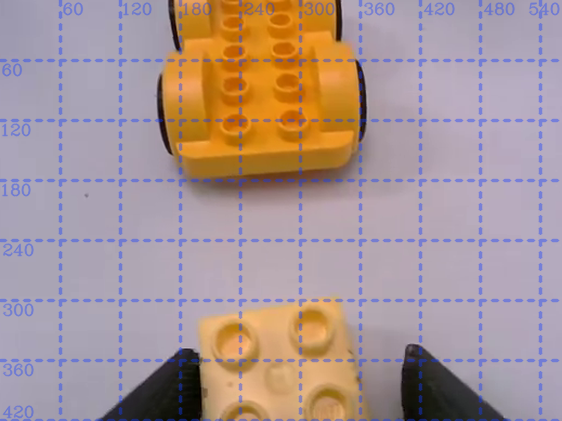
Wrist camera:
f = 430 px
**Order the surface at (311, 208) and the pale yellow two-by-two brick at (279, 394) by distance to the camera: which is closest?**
the pale yellow two-by-two brick at (279, 394)

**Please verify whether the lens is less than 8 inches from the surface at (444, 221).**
yes

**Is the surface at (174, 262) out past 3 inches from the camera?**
yes

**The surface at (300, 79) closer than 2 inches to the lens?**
no

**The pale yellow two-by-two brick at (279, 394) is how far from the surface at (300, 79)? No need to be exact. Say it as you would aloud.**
four inches

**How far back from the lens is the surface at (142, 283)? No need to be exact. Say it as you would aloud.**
five inches

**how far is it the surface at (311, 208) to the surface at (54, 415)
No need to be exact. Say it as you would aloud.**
three inches

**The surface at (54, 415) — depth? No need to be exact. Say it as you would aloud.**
four inches

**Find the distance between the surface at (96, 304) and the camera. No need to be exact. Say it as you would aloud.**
five inches

